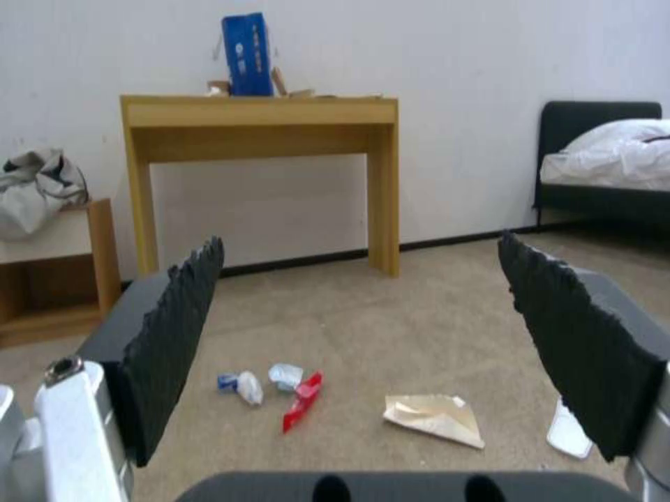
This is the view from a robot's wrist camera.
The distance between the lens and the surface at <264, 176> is 215.9 centimetres.
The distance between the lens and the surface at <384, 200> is 204.0 centimetres.
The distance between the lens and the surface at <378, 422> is 94.2 centimetres.
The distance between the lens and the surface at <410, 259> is 231.1 centimetres.
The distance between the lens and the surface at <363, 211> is 238.5 centimetres.
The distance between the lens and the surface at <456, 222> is 260.1 centimetres.
